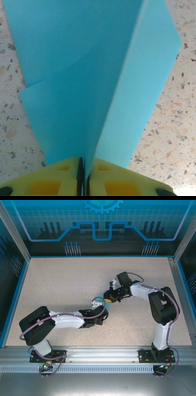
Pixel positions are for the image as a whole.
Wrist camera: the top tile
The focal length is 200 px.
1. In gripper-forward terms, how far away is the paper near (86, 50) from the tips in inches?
1.8
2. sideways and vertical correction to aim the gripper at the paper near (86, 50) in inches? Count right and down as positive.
[+0.0, -1.7]
